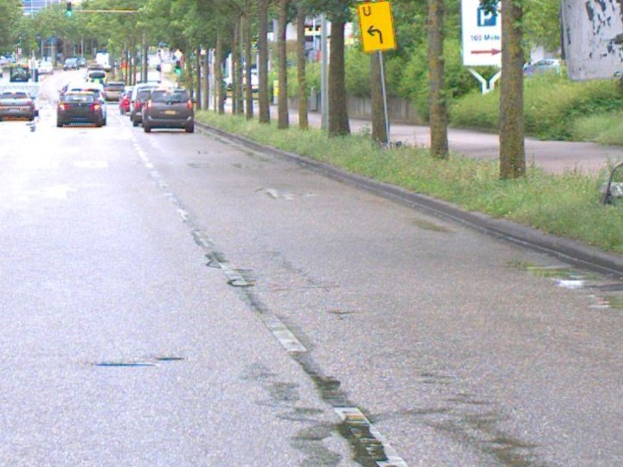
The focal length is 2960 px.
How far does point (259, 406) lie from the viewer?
14.1 m

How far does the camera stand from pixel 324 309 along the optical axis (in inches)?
806

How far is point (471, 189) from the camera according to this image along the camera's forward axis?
3923 cm

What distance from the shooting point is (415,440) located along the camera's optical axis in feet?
43.1

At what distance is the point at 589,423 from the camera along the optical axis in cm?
1374

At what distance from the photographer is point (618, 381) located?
52.2 ft

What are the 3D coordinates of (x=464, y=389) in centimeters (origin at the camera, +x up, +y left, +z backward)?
(-79, -78, -1529)

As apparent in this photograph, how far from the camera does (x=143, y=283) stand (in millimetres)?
23041

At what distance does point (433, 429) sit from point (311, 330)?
212 inches

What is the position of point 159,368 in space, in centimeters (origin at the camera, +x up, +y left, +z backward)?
(-72, 82, -1595)

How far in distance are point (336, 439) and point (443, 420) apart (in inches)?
46.3

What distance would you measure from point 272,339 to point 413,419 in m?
4.22

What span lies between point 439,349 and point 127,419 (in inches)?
175

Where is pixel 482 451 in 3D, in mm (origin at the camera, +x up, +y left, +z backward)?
(-915, -717, -12615)

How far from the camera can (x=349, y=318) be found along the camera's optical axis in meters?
20.0

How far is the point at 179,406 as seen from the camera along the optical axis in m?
14.3
